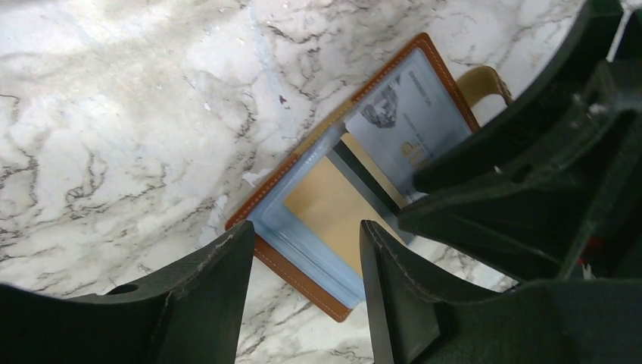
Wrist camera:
### Which side of the fingers is the card holder seen at [331, 149] on, and how far over?
12 millimeters right

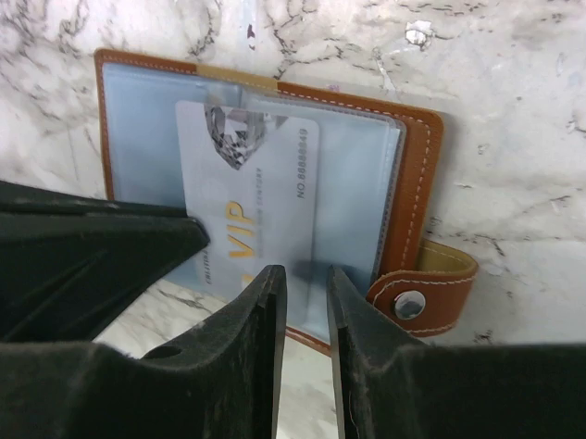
### Which side of the fingers is the grey-white credit card marked VIP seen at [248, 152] on, and how far over?
21 millimeters left

